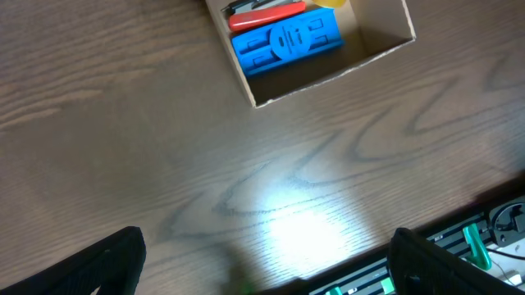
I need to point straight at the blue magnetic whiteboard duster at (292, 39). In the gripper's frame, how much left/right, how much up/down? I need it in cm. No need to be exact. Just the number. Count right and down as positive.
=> 4, -5
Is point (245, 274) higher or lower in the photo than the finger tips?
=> Lower
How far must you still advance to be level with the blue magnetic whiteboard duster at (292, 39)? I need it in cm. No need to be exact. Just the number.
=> 30
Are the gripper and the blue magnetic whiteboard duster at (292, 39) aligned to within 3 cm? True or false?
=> False
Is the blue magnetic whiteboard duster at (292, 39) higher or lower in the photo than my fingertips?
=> Higher
